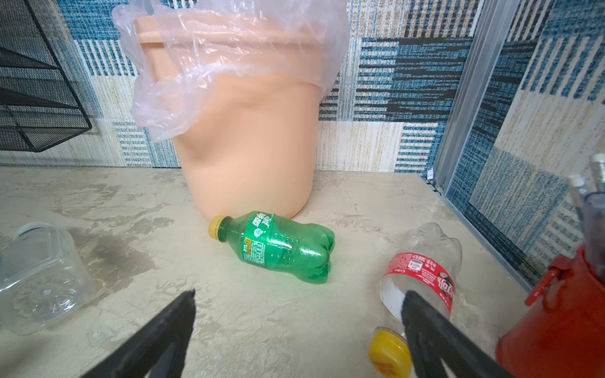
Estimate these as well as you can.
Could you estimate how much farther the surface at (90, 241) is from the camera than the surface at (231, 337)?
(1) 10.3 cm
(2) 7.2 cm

1

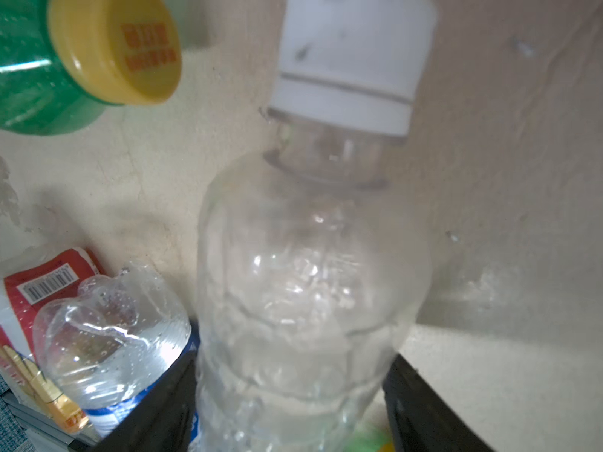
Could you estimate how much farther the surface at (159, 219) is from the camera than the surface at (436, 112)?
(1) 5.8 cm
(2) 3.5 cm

1

